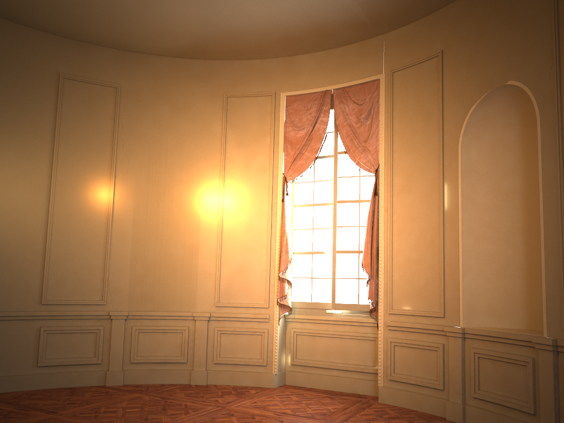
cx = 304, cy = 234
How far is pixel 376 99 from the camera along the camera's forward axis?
229 inches

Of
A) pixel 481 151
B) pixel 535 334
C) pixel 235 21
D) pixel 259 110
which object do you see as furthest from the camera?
pixel 259 110

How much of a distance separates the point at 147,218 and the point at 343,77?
3060 millimetres

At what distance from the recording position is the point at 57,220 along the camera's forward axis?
5873mm

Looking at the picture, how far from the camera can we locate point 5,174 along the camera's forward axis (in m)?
5.59

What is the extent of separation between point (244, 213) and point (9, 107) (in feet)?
9.77

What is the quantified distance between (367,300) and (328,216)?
125cm

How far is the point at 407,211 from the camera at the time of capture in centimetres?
537

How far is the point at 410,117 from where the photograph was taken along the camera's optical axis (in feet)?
17.9

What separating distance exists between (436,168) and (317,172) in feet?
5.66

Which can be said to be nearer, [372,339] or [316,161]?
[372,339]

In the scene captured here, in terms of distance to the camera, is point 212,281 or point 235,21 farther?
point 212,281

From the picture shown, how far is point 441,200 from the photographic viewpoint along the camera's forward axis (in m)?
5.03

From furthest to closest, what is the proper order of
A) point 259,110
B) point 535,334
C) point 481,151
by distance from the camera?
1. point 259,110
2. point 481,151
3. point 535,334

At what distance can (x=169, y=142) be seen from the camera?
253 inches

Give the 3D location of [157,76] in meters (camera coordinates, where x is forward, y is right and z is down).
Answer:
(6.48, -1.95, -2.09)

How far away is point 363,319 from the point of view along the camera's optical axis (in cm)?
580

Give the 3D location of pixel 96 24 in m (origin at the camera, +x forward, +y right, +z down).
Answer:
(5.76, -2.45, -2.47)

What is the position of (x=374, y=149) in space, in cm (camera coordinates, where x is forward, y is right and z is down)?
(577, 82, -100)

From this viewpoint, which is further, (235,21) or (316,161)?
(316,161)

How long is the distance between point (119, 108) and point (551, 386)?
5716 millimetres

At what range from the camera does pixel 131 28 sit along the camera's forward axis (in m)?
5.83

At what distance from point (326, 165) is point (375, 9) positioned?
1.91 metres
